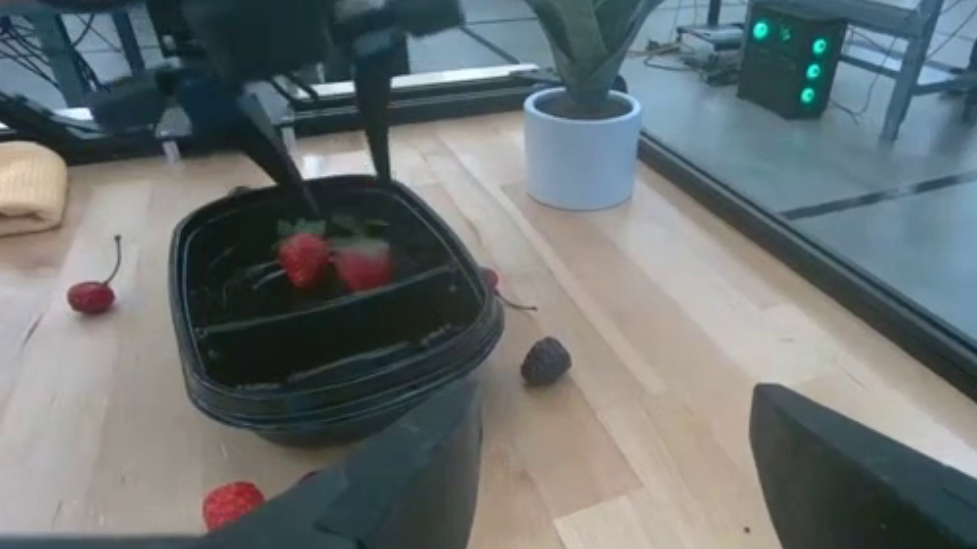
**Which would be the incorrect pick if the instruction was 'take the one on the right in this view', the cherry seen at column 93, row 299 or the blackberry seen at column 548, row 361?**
the cherry

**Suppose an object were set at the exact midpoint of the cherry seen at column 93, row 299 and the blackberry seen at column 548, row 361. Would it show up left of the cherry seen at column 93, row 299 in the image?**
no

